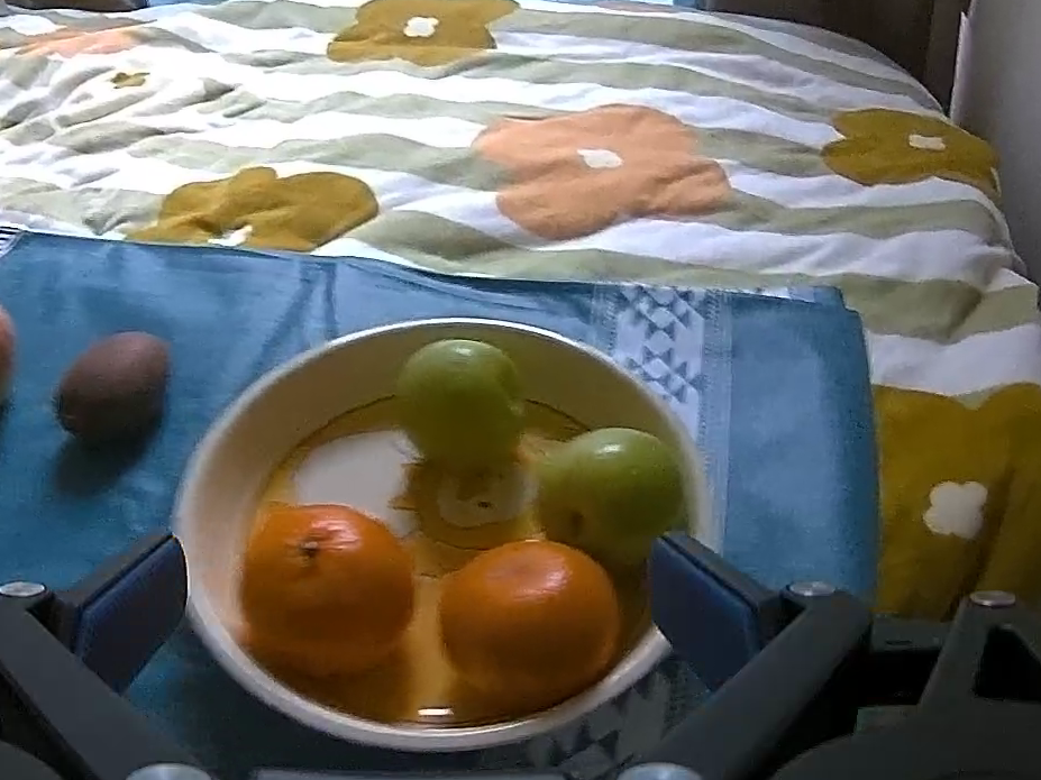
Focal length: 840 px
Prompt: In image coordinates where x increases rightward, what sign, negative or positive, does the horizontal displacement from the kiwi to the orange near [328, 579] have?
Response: Positive

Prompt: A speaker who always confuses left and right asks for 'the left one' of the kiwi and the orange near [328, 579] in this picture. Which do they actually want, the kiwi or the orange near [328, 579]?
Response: The orange

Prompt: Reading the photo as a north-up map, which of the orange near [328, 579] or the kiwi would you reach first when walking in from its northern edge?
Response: The kiwi

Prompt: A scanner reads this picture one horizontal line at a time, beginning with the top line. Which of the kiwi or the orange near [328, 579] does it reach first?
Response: The kiwi

